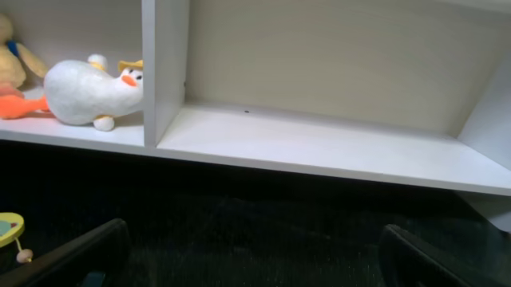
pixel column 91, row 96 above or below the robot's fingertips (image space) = above
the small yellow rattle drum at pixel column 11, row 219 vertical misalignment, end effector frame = 0.136 m down
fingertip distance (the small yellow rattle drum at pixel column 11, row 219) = 0.334 m
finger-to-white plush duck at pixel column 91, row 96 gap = 0.308 m
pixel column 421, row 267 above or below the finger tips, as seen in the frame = below
